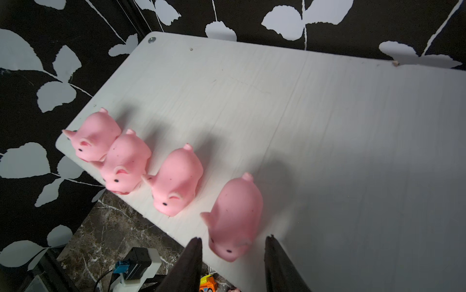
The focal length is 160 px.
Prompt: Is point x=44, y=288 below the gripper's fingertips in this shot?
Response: Yes

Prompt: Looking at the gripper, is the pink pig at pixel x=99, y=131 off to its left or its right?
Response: Left

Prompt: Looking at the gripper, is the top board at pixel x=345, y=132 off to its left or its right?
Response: Right

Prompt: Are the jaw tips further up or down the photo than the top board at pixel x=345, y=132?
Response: Down

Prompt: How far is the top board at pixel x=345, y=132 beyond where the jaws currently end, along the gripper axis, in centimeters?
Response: 5.5 centimeters

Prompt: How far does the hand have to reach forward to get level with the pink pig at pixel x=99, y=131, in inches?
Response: 3.3 inches

